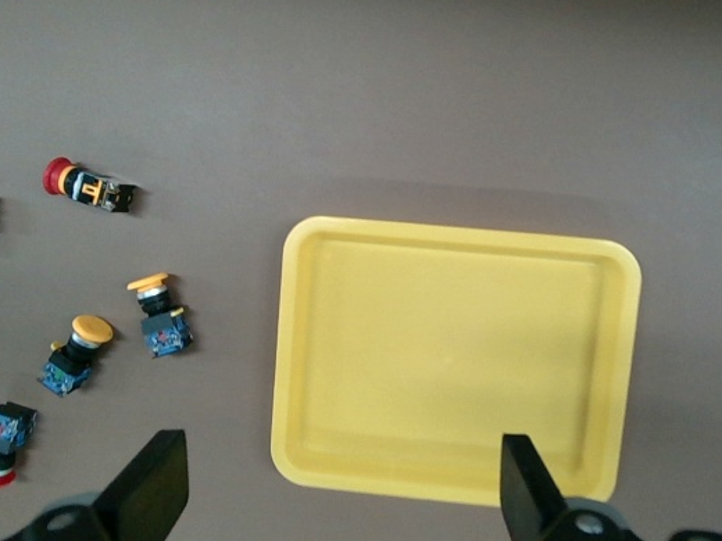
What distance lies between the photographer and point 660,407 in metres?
0.517

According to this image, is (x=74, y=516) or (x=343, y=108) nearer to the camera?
(x=74, y=516)

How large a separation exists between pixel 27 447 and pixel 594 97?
0.684 meters

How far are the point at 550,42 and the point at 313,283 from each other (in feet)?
1.064

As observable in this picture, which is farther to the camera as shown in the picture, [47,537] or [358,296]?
[358,296]

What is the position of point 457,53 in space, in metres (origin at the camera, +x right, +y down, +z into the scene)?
(0.092, -0.207, 0.499)

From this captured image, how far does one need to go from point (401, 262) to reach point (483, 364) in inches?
5.09

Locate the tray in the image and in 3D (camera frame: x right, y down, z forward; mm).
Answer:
(454, 355), at (93, 84, 533)

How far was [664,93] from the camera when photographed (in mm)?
483

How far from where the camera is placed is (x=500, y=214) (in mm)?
512

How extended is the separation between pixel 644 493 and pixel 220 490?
0.433 meters

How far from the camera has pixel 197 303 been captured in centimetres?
55.4

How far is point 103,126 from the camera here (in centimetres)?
54.3

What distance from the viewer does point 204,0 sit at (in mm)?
519

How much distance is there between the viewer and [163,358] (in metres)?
0.565

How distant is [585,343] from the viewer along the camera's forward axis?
0.517 metres

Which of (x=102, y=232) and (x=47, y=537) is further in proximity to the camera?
(x=102, y=232)

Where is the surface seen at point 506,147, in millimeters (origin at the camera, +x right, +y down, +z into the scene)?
(139, -118, 504)
